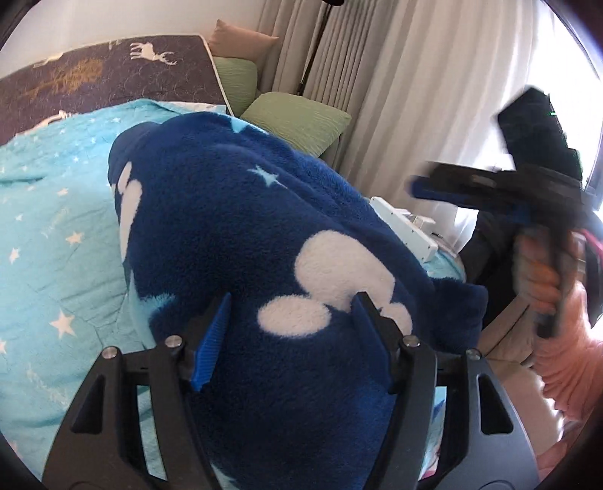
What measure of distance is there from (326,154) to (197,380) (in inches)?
41.34

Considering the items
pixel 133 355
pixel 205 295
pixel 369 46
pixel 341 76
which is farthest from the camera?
pixel 341 76

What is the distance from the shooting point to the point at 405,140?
87.5cm

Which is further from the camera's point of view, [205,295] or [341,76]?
[341,76]

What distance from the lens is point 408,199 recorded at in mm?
969

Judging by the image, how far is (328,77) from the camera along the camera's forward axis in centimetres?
94.9

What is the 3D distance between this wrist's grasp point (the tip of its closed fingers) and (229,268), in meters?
0.04

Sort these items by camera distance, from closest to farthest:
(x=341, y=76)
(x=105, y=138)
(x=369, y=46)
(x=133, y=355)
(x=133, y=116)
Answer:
1. (x=133, y=355)
2. (x=105, y=138)
3. (x=133, y=116)
4. (x=369, y=46)
5. (x=341, y=76)

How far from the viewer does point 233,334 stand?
10.3 cm

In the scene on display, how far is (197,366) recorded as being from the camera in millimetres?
66

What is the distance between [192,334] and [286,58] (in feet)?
4.73

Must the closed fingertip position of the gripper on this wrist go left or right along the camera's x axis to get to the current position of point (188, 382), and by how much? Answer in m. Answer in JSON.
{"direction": "left", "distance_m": 0.034}

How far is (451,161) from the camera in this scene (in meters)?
0.76

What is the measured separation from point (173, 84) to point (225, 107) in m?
0.27

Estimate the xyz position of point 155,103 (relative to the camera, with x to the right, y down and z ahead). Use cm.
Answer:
(-52.2, -51.6, 66.3)

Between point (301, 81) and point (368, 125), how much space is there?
47.3cm

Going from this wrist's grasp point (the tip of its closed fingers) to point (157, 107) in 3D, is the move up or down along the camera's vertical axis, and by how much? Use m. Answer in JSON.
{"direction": "up", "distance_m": 0.537}

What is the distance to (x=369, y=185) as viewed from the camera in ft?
3.53

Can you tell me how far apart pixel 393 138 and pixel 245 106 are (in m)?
0.80

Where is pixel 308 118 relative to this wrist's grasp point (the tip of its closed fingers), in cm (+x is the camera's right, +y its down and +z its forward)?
(7.6, -55.5, 77.8)

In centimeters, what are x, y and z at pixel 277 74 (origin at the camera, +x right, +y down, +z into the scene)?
(-7.9, -97.3, 112.7)

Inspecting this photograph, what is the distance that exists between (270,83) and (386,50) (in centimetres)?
74.4

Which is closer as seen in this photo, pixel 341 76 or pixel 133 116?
pixel 133 116

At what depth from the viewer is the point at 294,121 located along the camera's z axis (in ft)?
3.05

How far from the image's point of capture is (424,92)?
2.350 feet

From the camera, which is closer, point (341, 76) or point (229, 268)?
point (229, 268)

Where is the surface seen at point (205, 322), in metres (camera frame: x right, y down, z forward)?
(-0.035, 0.034, 0.085)
